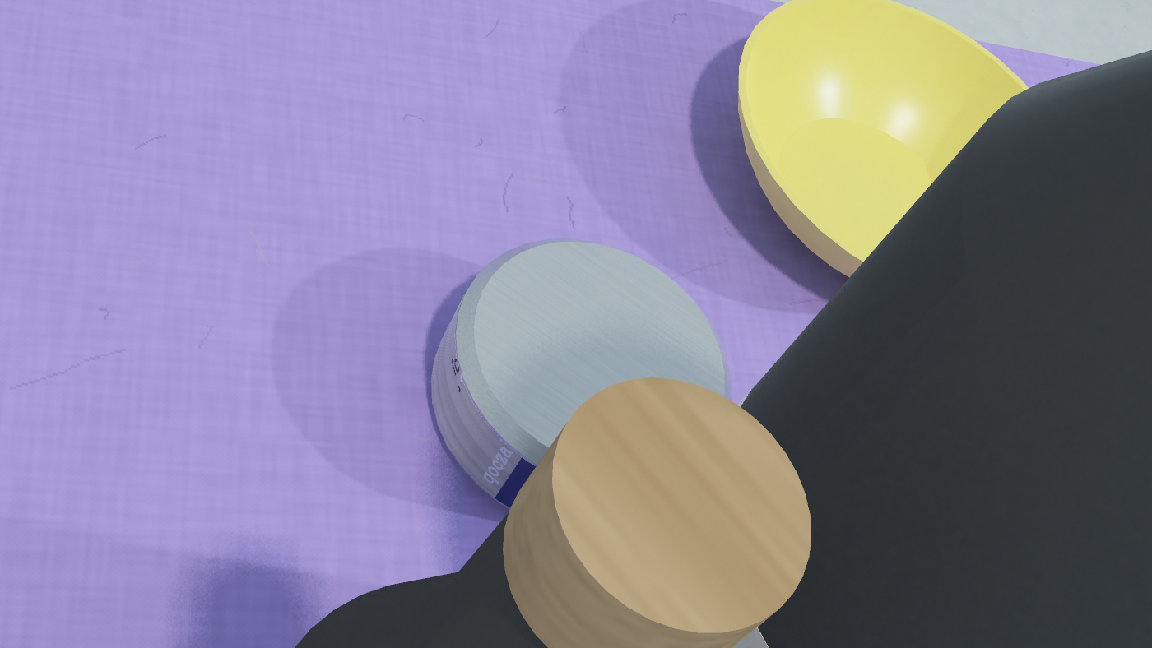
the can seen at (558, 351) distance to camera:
40.6 cm
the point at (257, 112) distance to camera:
46.1 cm
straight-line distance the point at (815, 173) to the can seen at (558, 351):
16.9 cm
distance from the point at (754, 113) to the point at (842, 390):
31.5 cm
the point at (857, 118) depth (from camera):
55.4 cm
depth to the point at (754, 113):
51.5 cm
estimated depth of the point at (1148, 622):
18.4 cm
